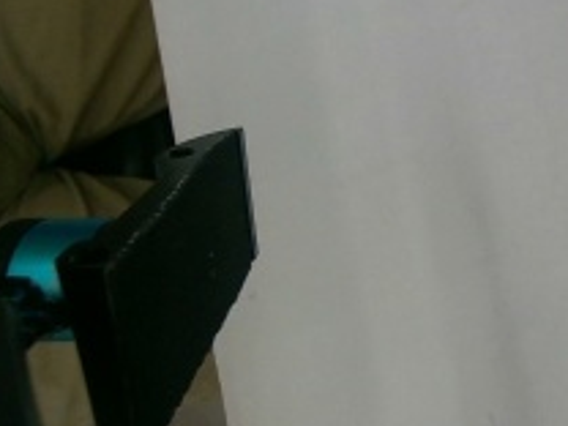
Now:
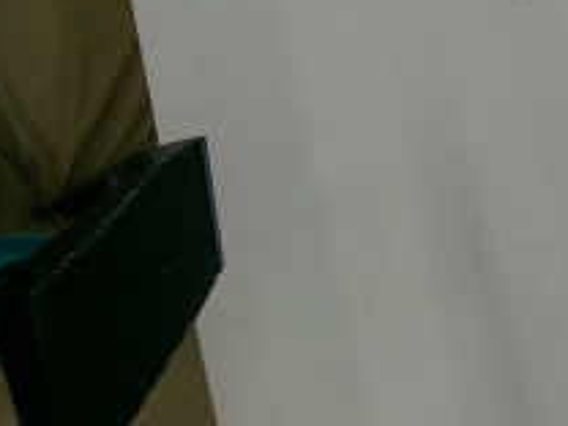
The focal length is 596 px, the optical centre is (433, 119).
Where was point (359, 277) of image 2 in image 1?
[374, 256]
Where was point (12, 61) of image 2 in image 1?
[12, 11]
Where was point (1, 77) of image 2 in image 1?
[1, 28]
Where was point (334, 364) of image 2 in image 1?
[345, 346]
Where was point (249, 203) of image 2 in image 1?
[260, 173]
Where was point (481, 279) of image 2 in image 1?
[503, 265]
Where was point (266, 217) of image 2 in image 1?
[277, 189]
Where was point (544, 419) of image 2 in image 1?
[563, 412]
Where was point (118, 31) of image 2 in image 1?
out of view
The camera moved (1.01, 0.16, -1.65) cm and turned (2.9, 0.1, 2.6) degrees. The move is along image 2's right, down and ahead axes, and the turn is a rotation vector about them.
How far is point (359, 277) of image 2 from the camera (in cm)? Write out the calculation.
Match in image 1: (374, 256)
Lens distortion: small
Corrected for the turn = (374, 256) rotated by (-2.9, -0.1, -2.6) degrees = (379, 291)
Parallax in x = 379 - 359 = 20 px
Pixels from centre = 379 - 433 = -54 px
Depth = (focal length * move right - pixels from centre * move ahead) / parallax = (596 * 1.01 - (-54) * (-1.65)) / 20 = (601.96 - 89.1) / 20 = 512.86 / 20 = 25.6 cm
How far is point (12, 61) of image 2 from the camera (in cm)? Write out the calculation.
Match in image 1: (12, 11)
Lens distortion: small
Corrected for the turn = (12, 11) rotated by (-2.9, -0.1, -2.6) degrees = (10, 61)
Parallax in x = 10 - 12 = -2 px, too small to triangulate
Depth by eye: about 41.2 cm
